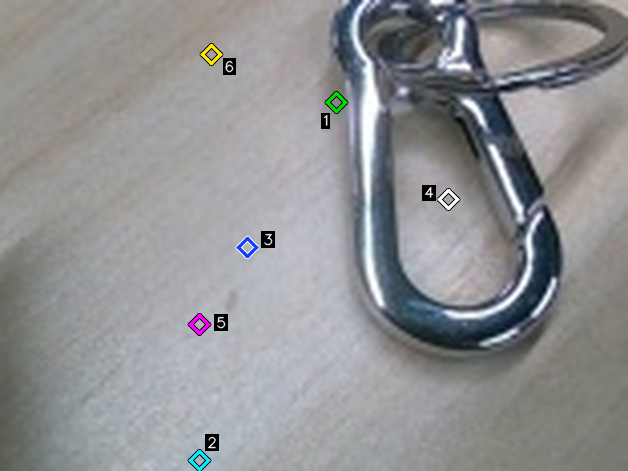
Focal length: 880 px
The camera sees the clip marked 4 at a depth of 10.9 cm.
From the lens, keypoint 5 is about 10.1 cm away.
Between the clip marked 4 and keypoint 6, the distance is 3.7 cm.
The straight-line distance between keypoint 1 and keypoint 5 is 3.4 cm.
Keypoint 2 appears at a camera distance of 9.6 cm.
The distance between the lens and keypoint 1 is 11.4 cm.
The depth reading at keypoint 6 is 11.5 cm.
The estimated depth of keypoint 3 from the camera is 10.5 cm.
